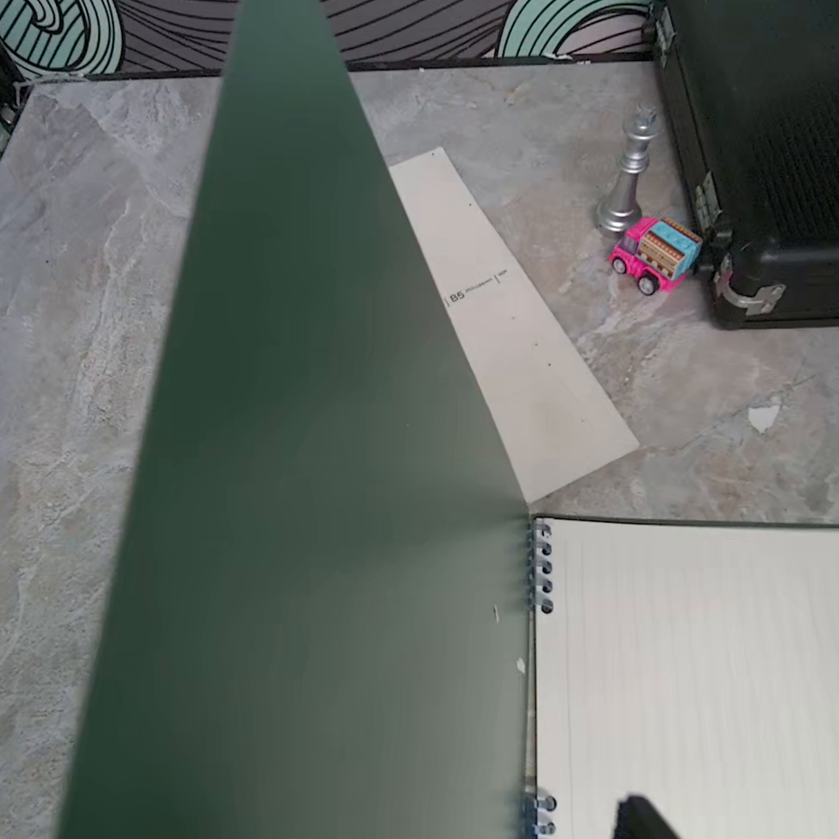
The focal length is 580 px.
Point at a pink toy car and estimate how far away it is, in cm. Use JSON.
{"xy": [658, 250], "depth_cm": 35.4}
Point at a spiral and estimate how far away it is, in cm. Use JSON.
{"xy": [48, 6], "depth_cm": 48.8}
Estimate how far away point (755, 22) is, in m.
0.379
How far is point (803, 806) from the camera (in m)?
0.264
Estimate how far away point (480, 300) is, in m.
0.380
